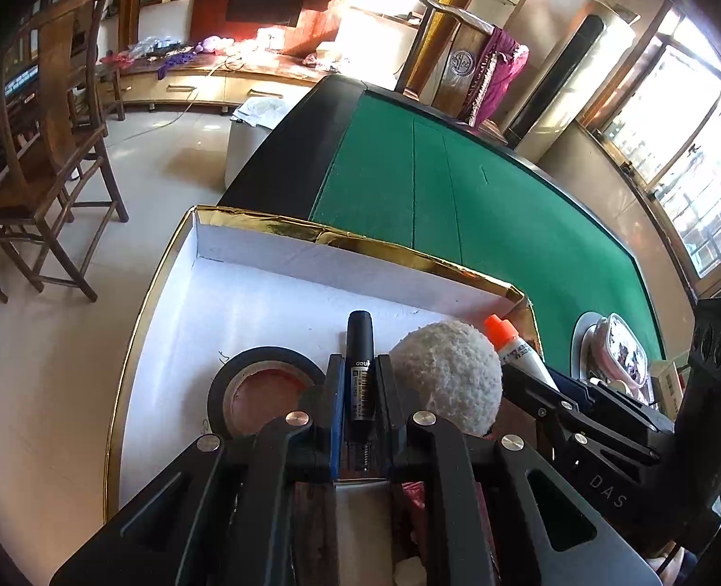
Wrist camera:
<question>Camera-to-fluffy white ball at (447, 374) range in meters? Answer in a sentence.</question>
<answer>Its depth is about 0.11 m.</answer>
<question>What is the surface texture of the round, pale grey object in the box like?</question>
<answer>Fuzzy and bumpy</answer>
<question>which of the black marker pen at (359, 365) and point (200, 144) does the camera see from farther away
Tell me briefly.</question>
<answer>Point (200, 144), by depth.</answer>
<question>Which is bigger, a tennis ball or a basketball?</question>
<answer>A basketball is bigger than a tennis ball.</answer>
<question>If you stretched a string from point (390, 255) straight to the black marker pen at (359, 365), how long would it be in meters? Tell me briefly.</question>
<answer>Around 0.08 m.</answer>
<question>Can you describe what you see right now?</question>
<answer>My gripper is over a white box with gold edges holding a black tube, a fuzzy ball and other small items, next to a green-topped table in a sunlit room with wooden furniture.</answer>
